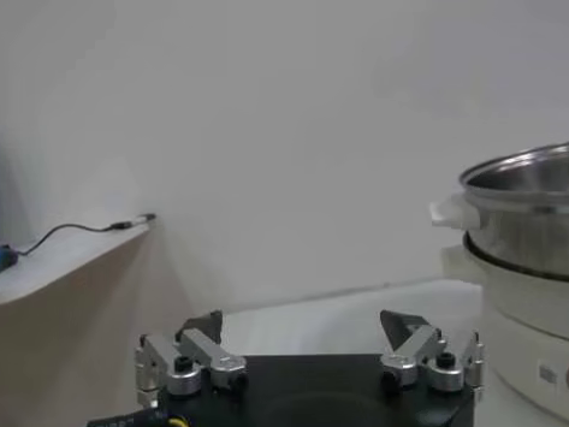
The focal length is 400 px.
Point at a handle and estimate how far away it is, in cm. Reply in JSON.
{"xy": [452, 212], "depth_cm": 40.9}
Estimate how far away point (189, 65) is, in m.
0.706
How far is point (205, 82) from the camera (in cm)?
70.8
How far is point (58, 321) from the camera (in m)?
0.869
